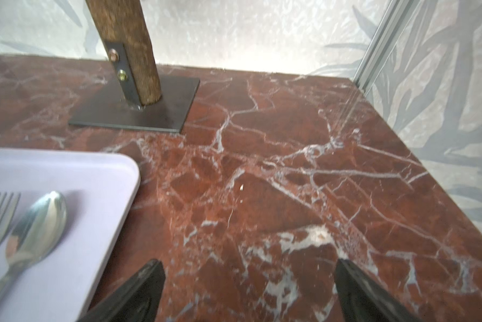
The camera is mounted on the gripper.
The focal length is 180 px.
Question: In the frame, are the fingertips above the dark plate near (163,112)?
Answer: no

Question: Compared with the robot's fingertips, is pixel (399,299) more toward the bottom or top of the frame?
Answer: bottom

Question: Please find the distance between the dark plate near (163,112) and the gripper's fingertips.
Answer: roughly 244mm

